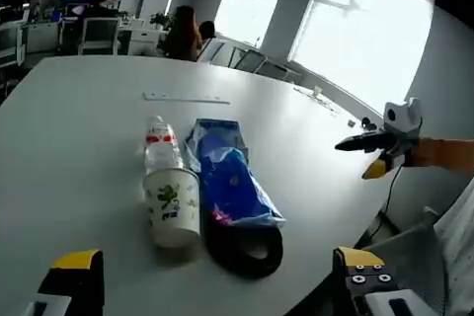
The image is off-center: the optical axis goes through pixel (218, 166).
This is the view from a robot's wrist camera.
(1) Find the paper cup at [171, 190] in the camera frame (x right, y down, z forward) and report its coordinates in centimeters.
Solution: (-5.2, 3.3, 22.9)
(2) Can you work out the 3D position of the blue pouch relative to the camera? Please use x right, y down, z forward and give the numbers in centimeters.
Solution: (2.4, 5.0, 27.7)
